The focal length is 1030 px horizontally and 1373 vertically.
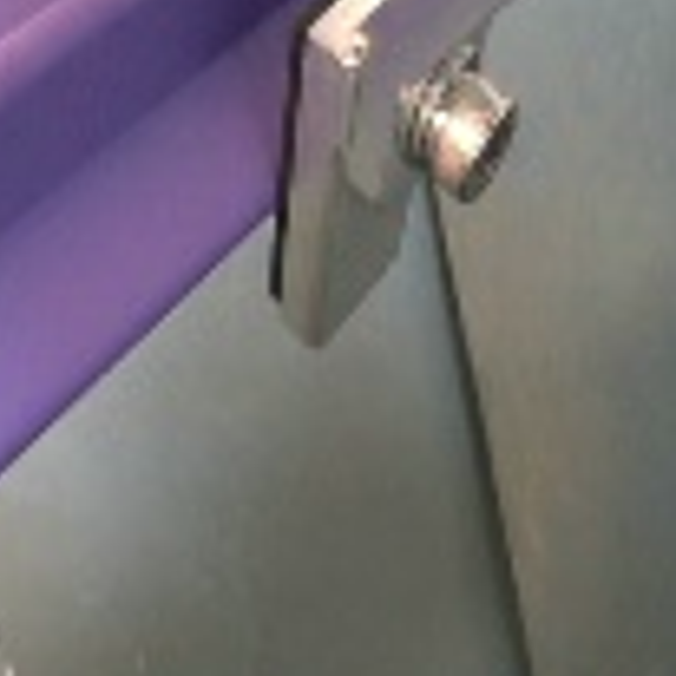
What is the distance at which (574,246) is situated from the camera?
23.3 cm

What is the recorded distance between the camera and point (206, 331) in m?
0.241

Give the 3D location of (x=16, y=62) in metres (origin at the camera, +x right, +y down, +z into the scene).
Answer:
(-0.033, -0.021, 0.100)

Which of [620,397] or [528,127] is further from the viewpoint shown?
[528,127]

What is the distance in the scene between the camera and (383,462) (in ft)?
0.766

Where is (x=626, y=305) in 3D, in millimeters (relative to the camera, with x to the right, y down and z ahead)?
(57, -5, 220)

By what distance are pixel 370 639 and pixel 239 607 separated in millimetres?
27

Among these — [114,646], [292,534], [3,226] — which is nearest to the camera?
[3,226]

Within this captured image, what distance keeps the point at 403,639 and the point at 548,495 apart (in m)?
0.036

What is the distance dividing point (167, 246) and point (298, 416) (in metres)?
0.122

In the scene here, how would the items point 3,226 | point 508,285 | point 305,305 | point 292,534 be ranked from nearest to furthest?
point 3,226
point 305,305
point 292,534
point 508,285

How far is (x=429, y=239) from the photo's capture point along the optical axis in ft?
0.882

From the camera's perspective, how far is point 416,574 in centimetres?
22.2

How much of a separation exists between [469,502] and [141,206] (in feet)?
0.439

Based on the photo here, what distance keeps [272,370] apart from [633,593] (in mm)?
85

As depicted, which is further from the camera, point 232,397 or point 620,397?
point 232,397

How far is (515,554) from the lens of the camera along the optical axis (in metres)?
0.217

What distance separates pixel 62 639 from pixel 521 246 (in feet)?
0.400

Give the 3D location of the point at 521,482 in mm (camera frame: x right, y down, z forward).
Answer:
(37, 23, 222)

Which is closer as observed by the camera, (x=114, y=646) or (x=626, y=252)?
(x=114, y=646)

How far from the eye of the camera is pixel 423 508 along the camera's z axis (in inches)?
9.05

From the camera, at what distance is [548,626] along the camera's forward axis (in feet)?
0.679

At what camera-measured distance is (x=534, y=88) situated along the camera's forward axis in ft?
0.842
